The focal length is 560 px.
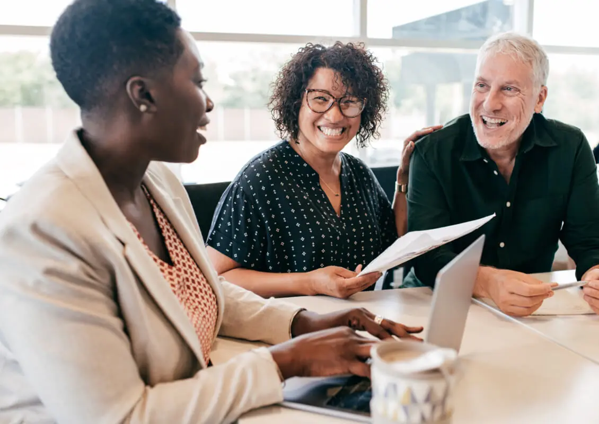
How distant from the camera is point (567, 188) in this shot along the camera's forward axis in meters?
1.85

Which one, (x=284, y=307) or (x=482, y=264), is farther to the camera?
(x=482, y=264)

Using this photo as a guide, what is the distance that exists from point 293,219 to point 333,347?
0.82 m

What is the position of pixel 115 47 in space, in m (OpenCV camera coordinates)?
(-0.29, -0.25, 0.87)

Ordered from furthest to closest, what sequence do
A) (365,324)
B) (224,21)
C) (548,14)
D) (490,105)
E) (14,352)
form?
(548,14)
(224,21)
(490,105)
(365,324)
(14,352)

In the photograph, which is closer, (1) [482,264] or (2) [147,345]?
(2) [147,345]

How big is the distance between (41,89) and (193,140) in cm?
233

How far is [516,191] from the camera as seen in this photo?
73.2 inches

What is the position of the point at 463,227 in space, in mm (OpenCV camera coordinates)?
(388, 37, 1328)

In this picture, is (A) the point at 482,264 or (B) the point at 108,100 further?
(A) the point at 482,264

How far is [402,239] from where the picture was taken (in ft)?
4.72

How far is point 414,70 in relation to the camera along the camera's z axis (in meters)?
3.61

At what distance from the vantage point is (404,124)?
371cm

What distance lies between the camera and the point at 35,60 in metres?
2.89

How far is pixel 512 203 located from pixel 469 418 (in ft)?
3.60

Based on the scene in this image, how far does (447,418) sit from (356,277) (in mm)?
721

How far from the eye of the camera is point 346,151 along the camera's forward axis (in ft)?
11.6

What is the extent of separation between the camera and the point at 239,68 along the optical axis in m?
3.25

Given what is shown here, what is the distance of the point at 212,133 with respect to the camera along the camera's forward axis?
10.8 feet

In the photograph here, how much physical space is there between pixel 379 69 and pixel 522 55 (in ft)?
1.59

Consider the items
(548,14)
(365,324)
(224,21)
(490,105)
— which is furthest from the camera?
(548,14)

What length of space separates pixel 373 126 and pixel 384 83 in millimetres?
161

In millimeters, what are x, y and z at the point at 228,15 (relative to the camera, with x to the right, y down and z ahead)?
(-396, -1093, 3115)
